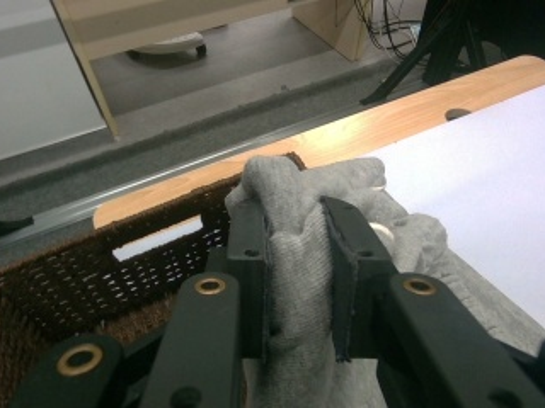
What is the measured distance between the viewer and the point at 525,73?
2.129 feet

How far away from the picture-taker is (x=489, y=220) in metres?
0.429

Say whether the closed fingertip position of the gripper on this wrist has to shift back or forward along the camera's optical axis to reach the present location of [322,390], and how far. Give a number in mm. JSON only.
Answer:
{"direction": "back", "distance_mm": 20}

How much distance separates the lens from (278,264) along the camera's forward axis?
90mm

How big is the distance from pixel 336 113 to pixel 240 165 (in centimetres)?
114.4

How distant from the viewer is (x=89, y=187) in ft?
4.358

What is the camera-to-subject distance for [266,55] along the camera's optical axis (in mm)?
1874

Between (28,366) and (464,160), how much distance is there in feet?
1.708

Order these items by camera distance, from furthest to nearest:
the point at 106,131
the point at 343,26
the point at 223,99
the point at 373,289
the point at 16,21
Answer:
the point at 343,26 > the point at 223,99 > the point at 106,131 > the point at 16,21 > the point at 373,289

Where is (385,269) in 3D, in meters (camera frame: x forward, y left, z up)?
(0.078, -0.024, -0.014)

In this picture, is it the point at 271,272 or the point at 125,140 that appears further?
the point at 125,140

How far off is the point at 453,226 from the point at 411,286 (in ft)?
1.293

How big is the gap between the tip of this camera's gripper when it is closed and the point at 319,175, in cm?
3.7

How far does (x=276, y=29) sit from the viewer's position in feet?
6.706

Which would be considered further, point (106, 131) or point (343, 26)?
point (343, 26)

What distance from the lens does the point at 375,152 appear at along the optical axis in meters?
0.503

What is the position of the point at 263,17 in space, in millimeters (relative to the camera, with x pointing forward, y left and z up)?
(2139, 56, 1083)

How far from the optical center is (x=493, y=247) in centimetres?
40.6

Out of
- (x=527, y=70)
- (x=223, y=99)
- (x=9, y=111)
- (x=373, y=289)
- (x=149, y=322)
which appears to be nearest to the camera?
(x=373, y=289)

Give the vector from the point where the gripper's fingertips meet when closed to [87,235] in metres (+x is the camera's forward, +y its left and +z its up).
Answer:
(0.159, 0.145, -0.016)

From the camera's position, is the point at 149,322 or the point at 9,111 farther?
the point at 9,111

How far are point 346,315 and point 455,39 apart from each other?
1682 mm

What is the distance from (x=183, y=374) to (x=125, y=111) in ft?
5.699

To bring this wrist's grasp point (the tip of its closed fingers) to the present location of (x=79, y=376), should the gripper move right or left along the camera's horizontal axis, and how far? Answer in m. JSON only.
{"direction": "left", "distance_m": 0.033}

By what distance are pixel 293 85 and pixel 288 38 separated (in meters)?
0.446

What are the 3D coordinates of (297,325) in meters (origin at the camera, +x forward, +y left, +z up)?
(0.088, -0.006, -0.029)

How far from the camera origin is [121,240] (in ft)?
0.954
